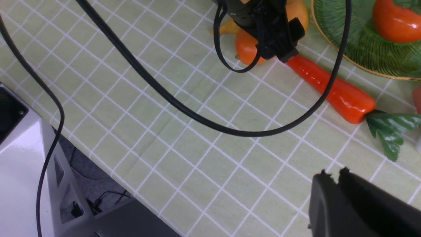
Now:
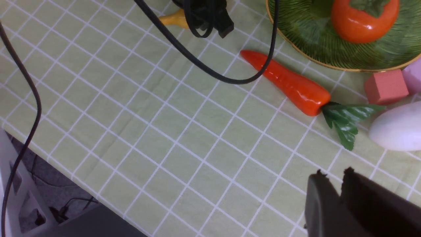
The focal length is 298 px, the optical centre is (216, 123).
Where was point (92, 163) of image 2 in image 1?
[132, 161]
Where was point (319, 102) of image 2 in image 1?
[363, 110]
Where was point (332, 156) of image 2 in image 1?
[375, 167]
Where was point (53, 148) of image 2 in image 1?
[95, 145]
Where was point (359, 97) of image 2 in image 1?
[407, 106]
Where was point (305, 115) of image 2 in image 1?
[347, 123]
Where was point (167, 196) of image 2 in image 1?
[202, 197]
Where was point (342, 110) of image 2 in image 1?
[388, 119]
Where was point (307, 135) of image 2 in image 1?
[349, 144]
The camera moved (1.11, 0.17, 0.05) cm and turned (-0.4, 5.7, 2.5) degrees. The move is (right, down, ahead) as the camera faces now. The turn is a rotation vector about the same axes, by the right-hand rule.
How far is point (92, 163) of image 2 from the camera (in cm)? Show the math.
In image 1: (132, 161)
Lens distortion: small
Corrected for the turn = (132, 161) rotated by (0.4, -5.7, -2.5) degrees = (101, 165)
Shift in x = 101 - 92 = 9 px, too small to triangulate
Depth by eye ≈ 43.1 cm
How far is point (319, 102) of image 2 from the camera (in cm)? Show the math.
In image 1: (363, 110)
Lens distortion: small
Corrected for the turn = (363, 110) rotated by (0.4, -5.7, -2.5) degrees = (327, 103)
Shift in x = 327 - 319 = 8 px, too small to triangulate
Depth by eye ≈ 38.4 cm
